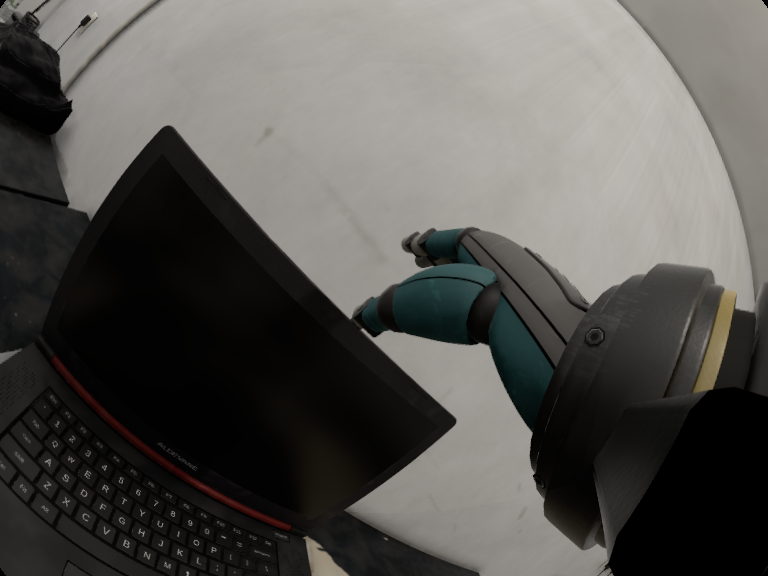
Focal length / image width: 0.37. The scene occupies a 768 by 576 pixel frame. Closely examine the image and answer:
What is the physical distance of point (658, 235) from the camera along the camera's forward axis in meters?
0.481

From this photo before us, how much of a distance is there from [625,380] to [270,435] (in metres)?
0.263

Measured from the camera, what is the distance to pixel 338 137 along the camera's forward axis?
0.387 metres

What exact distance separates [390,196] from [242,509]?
0.449 m

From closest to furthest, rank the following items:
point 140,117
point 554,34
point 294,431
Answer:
point 294,431, point 140,117, point 554,34

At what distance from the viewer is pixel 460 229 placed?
0.411ft

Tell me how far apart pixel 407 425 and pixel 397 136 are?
0.393 meters

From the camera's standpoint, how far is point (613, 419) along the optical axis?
0.090 ft

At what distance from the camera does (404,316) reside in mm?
94

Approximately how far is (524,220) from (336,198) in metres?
0.302

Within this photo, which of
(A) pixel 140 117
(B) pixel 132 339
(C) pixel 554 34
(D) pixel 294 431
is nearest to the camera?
(B) pixel 132 339

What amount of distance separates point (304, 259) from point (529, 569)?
103.1 cm

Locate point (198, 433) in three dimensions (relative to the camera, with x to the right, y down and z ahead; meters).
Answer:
(-0.169, 0.132, 0.199)

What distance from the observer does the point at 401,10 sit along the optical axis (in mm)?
392

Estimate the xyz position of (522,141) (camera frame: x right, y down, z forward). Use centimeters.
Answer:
(24.7, -26.2, 42.4)

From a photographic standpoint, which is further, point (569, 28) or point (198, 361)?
point (569, 28)

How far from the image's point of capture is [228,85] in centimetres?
36.0

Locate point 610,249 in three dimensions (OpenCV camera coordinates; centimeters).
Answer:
(46.3, -7.9, 45.4)

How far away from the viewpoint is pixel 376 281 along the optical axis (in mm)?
399

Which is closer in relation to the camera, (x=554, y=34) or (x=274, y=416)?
(x=274, y=416)

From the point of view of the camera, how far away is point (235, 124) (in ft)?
1.201

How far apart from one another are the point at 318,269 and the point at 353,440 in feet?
0.760

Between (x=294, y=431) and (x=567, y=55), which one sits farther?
(x=567, y=55)
